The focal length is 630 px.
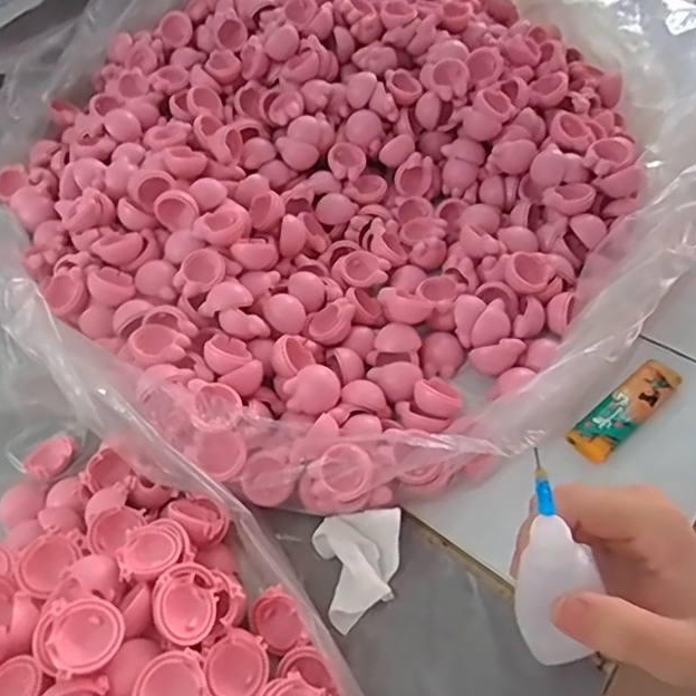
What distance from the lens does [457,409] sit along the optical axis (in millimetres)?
366

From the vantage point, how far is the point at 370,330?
1.365ft

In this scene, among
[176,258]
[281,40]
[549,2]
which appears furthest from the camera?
[549,2]

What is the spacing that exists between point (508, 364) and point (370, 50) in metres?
0.281

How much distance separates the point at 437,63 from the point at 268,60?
137mm

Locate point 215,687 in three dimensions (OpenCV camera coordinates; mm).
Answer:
(-59, 151, 282)

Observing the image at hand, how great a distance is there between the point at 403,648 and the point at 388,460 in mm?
92

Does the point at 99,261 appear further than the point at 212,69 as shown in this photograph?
No

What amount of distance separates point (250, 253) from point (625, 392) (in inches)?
9.65

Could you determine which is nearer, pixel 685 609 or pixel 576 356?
pixel 685 609

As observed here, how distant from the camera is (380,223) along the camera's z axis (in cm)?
45.9

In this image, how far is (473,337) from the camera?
40.2cm

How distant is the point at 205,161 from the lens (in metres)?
0.448

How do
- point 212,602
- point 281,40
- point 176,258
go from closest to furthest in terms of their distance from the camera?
point 212,602, point 176,258, point 281,40

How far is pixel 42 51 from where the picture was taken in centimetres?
52.2

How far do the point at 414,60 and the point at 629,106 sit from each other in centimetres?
18.0

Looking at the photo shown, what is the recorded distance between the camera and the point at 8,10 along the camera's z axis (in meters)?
0.511

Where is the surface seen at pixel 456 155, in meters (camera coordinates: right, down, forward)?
(0.082, -0.147, 0.476)

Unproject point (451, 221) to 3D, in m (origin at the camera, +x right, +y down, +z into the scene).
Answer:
(0.079, -0.098, 0.483)

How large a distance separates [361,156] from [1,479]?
33.9cm

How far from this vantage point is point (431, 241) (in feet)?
1.456

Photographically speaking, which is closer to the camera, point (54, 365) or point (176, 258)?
point (54, 365)

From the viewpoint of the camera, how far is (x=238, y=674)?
0.289 meters
